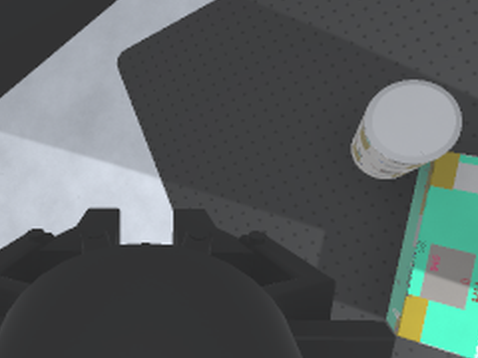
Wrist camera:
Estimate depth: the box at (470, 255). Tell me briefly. Looks like 36.8 cm.
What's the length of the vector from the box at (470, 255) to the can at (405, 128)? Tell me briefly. It's about 12.2 cm.
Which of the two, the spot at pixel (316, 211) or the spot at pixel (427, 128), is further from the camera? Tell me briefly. Farther: the spot at pixel (316, 211)
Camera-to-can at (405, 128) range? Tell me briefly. Depth: 30.6 cm.
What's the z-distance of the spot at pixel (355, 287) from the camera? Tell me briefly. It's roughly 43.3 cm from the lens.
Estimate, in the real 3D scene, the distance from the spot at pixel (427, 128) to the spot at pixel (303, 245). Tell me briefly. Just about 17.4 cm.
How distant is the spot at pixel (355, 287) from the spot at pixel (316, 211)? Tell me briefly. Around 7.2 cm.
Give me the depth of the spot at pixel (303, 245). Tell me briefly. The spot at pixel (303, 245) sits about 44.2 cm away.
